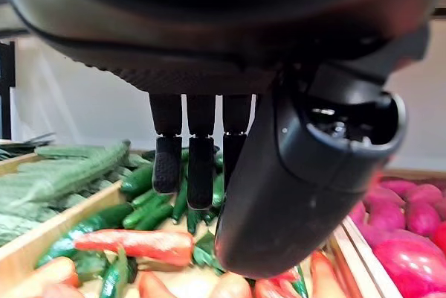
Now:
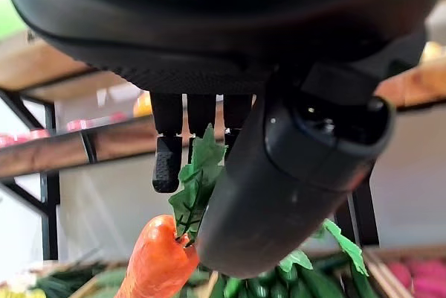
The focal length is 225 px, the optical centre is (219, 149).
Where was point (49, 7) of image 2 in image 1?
on the gripper
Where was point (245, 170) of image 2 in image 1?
on the gripper
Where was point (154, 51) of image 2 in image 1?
on the gripper
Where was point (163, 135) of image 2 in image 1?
on the gripper
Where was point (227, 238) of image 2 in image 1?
on the gripper
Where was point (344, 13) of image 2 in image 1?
on the gripper
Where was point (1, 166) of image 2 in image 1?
out of view
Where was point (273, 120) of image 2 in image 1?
on the gripper
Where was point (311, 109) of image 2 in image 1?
on the gripper
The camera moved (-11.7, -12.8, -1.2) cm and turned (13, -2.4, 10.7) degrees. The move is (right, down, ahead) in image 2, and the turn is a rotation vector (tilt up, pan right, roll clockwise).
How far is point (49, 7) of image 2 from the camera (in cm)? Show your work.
In image 1: it moves with the camera, so can't triangulate
Depth ≈ 4.5 cm
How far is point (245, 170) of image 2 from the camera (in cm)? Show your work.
In image 1: it moves with the camera, so can't triangulate
Depth ≈ 6.7 cm
